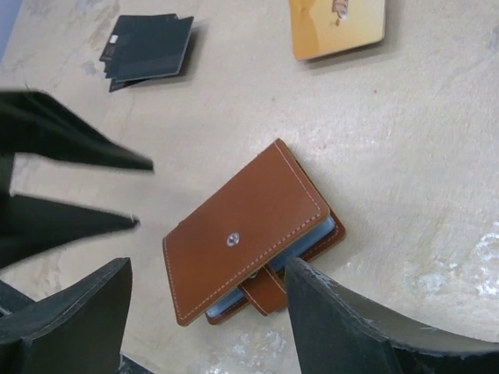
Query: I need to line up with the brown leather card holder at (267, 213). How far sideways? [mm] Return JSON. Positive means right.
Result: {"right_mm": 32}
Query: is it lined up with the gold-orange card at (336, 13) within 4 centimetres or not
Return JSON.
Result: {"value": false}
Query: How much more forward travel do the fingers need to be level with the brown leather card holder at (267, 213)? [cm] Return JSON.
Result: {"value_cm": 5.4}
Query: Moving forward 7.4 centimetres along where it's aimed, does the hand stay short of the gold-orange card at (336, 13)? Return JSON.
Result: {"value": true}
